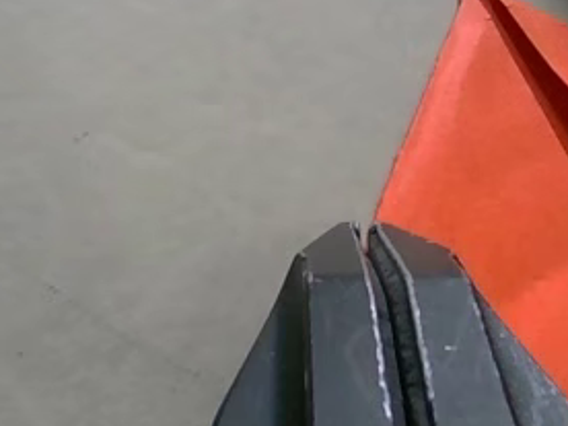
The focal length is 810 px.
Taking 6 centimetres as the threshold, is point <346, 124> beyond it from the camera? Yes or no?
Yes
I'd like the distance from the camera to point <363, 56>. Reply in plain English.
The camera is separated from point <363, 56> by 12 centimetres.
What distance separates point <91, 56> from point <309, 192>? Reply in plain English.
The vector from point <91, 56> to point <309, 192> has a length of 3 centimetres.
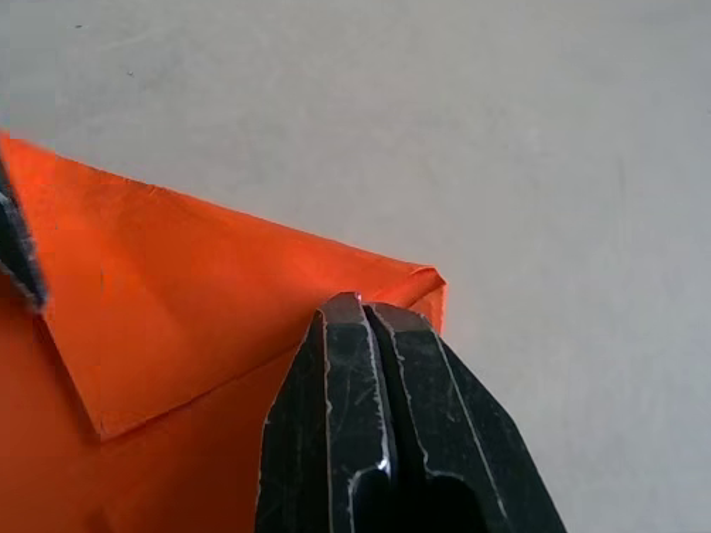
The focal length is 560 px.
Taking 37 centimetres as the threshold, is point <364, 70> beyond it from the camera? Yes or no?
No
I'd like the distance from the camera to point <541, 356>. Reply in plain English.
The camera is separated from point <541, 356> by 12 centimetres.
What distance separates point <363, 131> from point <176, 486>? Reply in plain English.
The vector from point <363, 131> to point <176, 486> has a length of 9 centimetres.
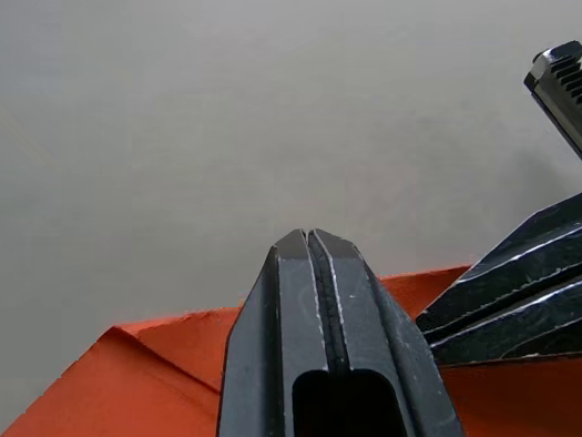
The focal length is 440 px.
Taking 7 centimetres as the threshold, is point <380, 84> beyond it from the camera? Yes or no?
Yes
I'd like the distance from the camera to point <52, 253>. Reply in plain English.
The camera is separated from point <52, 253> by 10 centimetres.
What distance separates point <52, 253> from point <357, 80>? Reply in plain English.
The vector from point <52, 253> to point <357, 80> has a length of 11 centimetres.
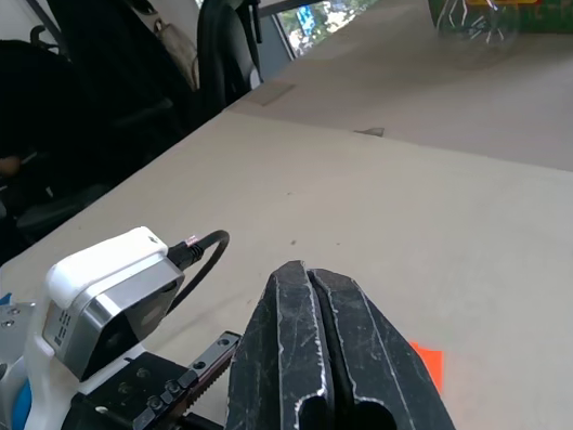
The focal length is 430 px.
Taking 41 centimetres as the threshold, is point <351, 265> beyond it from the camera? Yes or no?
No
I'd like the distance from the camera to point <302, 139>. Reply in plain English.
The camera is separated from point <302, 139> by 45 centimetres.
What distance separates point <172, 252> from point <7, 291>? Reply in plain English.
The vector from point <172, 252> to point <7, 291> has a length of 42 centimetres.
